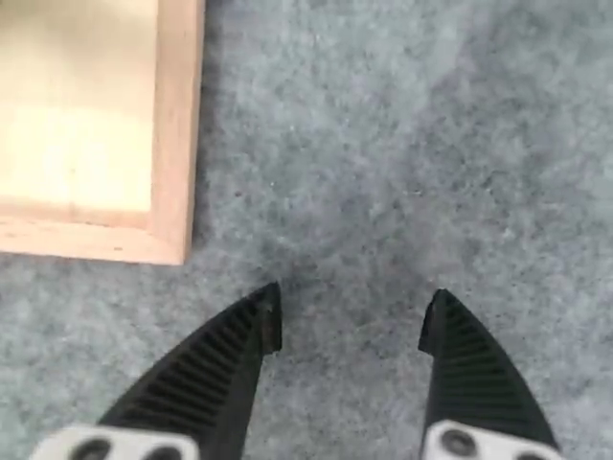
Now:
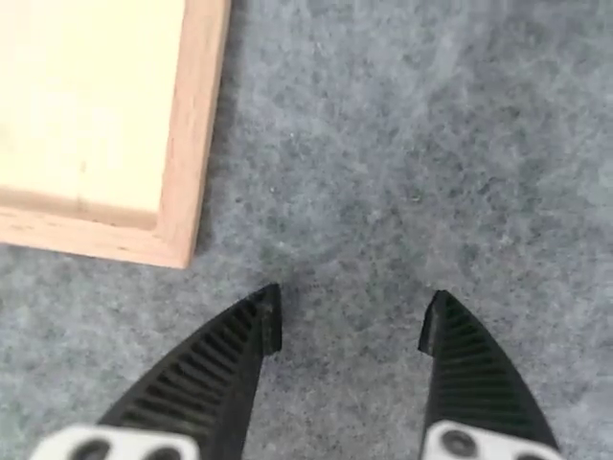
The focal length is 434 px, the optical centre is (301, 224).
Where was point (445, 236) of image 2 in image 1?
[448, 230]
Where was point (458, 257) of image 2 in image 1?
[461, 251]
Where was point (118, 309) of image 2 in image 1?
[118, 303]
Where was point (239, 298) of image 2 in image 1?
[240, 295]
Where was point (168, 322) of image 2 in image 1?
[168, 317]
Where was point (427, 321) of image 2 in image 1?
[427, 319]
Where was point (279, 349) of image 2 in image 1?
[279, 347]
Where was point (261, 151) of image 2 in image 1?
[260, 145]
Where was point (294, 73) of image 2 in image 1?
[293, 65]
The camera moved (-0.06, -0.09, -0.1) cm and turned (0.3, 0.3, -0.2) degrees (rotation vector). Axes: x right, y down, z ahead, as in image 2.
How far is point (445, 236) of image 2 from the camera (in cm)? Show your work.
Match in image 1: (448, 230)
Lens distortion: small
Without the rotation = (448, 230) rotated by (-0.3, -0.3, 0.2) degrees = (445, 233)
Disparity in y = 233 - 236 = -3 px, too small to triangulate
Depth: about 12.7 cm
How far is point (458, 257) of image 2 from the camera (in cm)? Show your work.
Match in image 1: (461, 251)
Lens distortion: small
Without the rotation = (461, 251) rotated by (-0.3, -0.3, 0.2) degrees = (458, 254)
Disparity in y = 254 - 257 = -3 px, too small to triangulate
Depth: about 12.8 cm
